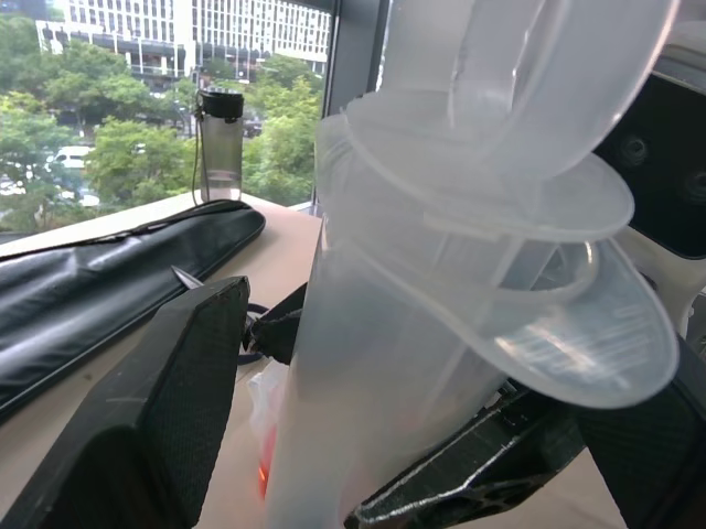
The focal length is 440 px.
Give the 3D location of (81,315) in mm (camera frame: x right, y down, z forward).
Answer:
(-227, 40, 363)

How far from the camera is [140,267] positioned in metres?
0.449

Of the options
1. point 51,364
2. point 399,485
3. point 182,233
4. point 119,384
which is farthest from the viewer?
point 182,233

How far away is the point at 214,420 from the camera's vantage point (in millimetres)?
78

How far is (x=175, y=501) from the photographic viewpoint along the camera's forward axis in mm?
64

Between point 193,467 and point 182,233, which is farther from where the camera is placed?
point 182,233

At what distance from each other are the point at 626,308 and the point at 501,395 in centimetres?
2.9

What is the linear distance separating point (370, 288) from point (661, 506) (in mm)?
55

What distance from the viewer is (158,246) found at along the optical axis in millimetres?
494

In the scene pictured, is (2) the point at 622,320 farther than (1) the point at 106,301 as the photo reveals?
No

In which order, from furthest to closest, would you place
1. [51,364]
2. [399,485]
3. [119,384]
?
[51,364], [399,485], [119,384]

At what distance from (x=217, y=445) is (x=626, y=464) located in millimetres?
70

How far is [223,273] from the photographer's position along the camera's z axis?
1.803 ft

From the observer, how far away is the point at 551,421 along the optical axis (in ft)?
0.279

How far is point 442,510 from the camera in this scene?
8.2 centimetres

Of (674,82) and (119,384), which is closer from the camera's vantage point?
(119,384)

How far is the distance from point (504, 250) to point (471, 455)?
41 mm

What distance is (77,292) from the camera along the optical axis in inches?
15.06

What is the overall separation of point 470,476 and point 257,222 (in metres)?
0.610

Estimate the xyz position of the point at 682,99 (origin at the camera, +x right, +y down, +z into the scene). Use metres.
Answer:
(0.069, -0.035, 0.090)

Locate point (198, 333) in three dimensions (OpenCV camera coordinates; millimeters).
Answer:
(-26, 11, 73)

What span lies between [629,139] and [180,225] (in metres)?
0.532

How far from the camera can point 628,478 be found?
70 mm
